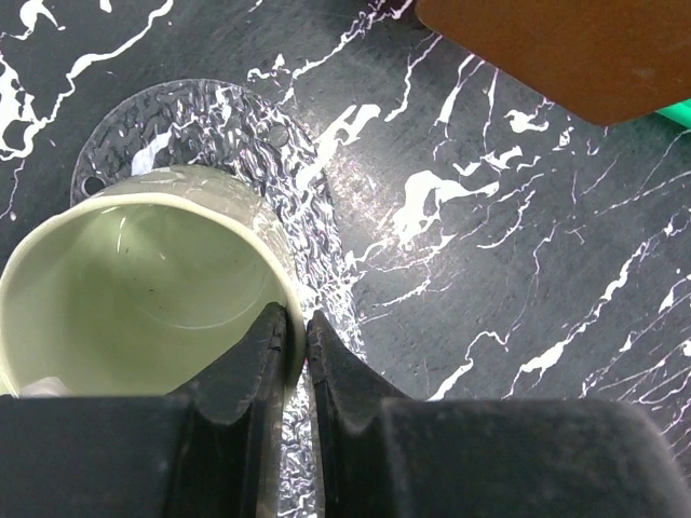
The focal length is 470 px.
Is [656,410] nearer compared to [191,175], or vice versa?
[191,175]

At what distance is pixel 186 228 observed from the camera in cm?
19.7

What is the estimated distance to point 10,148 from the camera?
0.184 m

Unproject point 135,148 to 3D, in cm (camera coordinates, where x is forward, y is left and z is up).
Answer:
(19.6, 9.2, 4.8)

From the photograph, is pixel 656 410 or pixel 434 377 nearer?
pixel 434 377

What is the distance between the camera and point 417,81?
218mm

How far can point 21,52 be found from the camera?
17.6 centimetres

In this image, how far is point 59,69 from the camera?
181mm

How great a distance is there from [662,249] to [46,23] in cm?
32.7

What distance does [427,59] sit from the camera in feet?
0.709

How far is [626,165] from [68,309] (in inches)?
10.70

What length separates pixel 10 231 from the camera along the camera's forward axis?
19.3 cm

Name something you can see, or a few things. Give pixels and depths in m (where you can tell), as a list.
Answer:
- green mug (135, 280): 0.189 m
- clear dimpled disc (208, 119)

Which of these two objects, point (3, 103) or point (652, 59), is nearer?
point (652, 59)

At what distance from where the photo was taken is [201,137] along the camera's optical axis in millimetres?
201

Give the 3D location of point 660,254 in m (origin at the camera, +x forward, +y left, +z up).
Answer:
(0.279, -0.177, 0.003)

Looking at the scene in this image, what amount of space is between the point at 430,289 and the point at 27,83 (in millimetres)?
208

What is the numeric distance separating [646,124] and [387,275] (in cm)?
15.4
